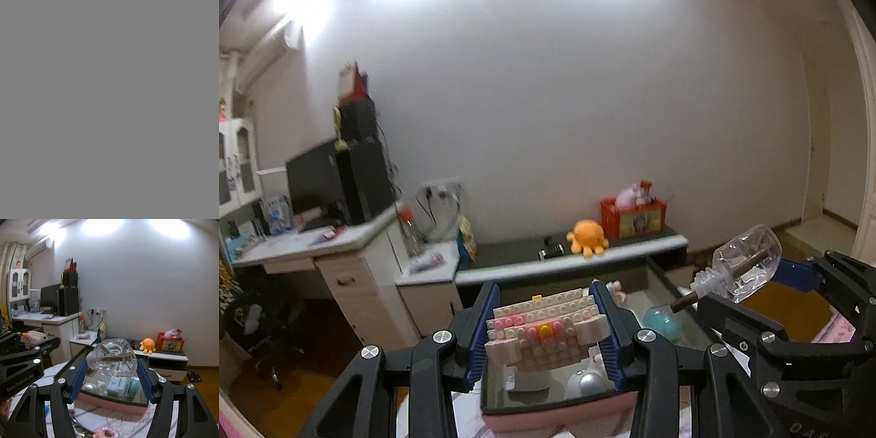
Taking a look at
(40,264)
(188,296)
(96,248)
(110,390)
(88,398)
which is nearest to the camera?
(88,398)

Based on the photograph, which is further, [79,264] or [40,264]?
[40,264]

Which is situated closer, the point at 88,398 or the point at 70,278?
the point at 88,398

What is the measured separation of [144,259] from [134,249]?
0.648 ft

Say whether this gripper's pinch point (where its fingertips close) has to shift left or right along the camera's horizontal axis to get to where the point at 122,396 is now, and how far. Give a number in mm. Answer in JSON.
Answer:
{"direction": "right", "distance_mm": 35}

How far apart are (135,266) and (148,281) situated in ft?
0.845

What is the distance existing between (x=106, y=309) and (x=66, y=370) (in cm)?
115.9

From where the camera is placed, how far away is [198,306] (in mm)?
1013

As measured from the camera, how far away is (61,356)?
3.855 feet

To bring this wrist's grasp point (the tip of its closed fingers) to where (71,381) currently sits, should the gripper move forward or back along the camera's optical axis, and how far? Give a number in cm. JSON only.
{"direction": "back", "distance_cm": 5.6}

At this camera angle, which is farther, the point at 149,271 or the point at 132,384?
the point at 149,271

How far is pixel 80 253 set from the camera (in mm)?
1244

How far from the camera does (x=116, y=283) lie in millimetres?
1259

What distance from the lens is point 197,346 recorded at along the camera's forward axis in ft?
3.786

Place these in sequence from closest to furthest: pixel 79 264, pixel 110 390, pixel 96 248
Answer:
pixel 110 390, pixel 96 248, pixel 79 264

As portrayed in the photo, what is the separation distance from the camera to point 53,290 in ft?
4.464

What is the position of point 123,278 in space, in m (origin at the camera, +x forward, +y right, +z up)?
(1.214, 0.177, 0.641)

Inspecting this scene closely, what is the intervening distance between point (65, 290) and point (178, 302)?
1425 mm

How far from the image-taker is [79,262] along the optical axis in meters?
1.293

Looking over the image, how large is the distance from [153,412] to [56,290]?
1678 mm

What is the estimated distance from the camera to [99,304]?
1.403 metres

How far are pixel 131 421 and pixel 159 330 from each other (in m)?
1.274

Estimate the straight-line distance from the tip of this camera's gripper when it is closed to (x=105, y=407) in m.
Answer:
0.195

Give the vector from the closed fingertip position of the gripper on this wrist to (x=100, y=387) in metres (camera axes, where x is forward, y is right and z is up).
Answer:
(0.121, -0.028, -0.114)

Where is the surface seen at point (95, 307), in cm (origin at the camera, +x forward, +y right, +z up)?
(143.1, -19.0, 29.2)

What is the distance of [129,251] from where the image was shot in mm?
1075

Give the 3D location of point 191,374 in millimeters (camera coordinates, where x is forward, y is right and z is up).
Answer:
(1111, 1262, -688)
